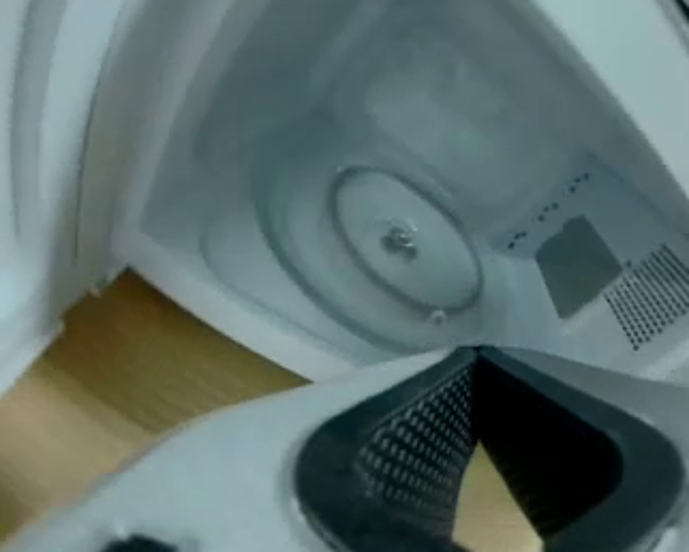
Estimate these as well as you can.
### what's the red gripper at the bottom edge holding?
The gripper is white with black fingers, not red, and nothing is visible between them.

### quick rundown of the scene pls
Wrist view into an open white microwave, with a round glass turntable inside and no food on it. There's a grey square panel and a patch of vent holes on the side wall. The microwave is on a light wood-look surface, and a white gripper with black textured fingers is in the foreground.

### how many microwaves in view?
Just one

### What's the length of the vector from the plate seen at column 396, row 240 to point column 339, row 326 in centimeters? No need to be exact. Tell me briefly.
Roughly 12cm.

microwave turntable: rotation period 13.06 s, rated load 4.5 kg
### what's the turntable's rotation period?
The turntable's rotation period is 13.06 s.

